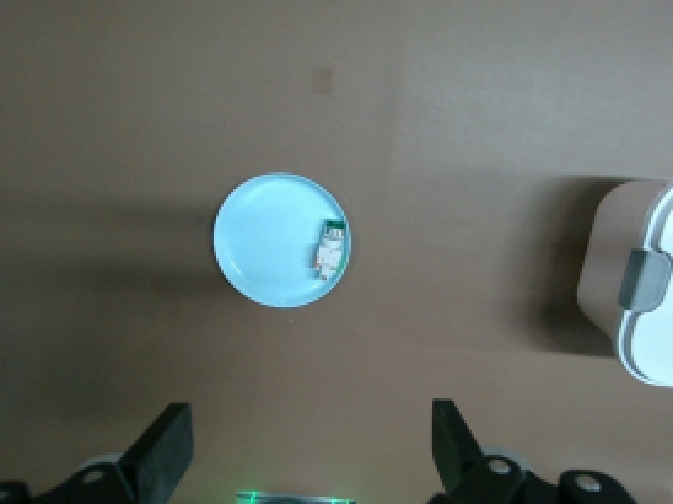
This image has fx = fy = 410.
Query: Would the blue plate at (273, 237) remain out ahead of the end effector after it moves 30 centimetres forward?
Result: Yes
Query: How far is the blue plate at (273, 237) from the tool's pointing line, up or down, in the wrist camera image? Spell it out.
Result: Five centimetres up
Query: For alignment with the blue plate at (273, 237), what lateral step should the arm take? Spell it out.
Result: Eight centimetres left
